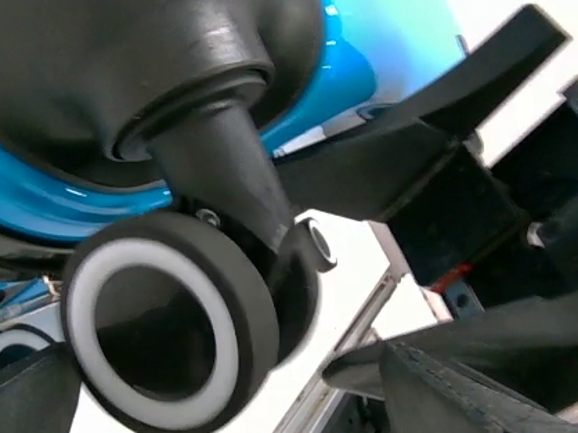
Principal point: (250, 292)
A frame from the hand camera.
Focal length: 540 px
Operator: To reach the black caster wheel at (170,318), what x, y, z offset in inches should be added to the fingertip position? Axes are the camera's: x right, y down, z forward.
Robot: (-0.5, -0.4, -1.0)
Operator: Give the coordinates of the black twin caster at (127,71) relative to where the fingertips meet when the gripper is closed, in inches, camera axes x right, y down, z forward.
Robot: (-0.8, -2.6, -1.2)
